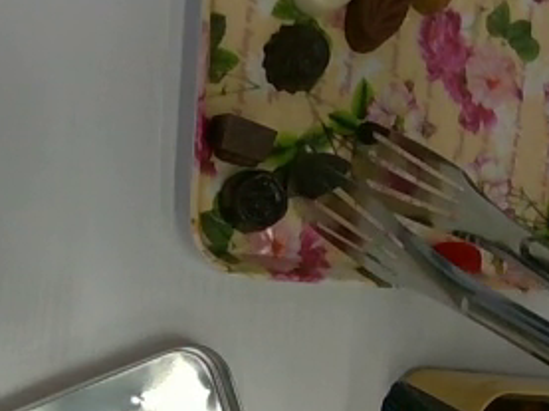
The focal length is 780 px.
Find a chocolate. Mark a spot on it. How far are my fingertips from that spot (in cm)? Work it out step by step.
Where the fingertips would meet: at (142, 405), depth: about 14.9 cm
Chocolate: at (298, 54), depth: about 33.6 cm
Ahead = object depth - fingertip depth = 33.6 - 14.9 = 18.7 cm
Right of the fingertips: about 6.3 cm
Down from the fingertips: about -12.9 cm
Distance = sqrt(ahead^2 + right^2 + down^2) = sqrt(18.7^2 + 6.3^2 + (-12.9)^2) = 23.6 cm
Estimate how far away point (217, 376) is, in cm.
34.3
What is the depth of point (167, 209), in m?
0.332
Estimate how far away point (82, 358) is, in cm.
32.5
